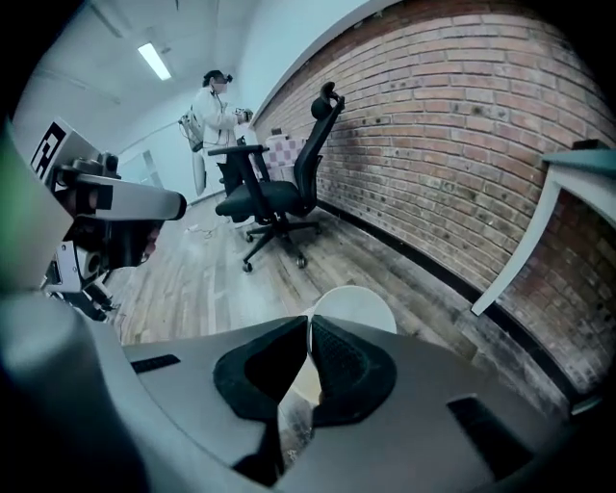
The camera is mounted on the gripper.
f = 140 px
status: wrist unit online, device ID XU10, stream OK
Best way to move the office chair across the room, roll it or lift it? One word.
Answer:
Roll
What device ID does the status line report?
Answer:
The reported device ID is XU10.
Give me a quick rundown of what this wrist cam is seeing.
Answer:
The view is a fisheye shot of a room with a wood-look floor and a brick wall on the right. A black office chair stands near the wall, with a person in light clothing and a dark cap behind it. The gripper's dark fingertips are at the bottom, with a pale round object just beyond them.
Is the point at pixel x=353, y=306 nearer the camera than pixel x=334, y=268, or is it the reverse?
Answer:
the point at pixel x=353, y=306
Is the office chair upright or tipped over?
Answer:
The office chair is upright on its wheeled base.
